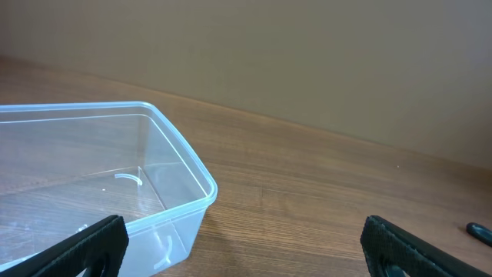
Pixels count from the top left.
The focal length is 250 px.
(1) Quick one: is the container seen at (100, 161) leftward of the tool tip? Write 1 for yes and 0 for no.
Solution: 1
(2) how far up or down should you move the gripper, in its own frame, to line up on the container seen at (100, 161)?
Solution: down 3.6in
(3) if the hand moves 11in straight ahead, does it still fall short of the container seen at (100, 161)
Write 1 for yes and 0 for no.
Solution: 0
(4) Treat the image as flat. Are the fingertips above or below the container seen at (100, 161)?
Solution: below
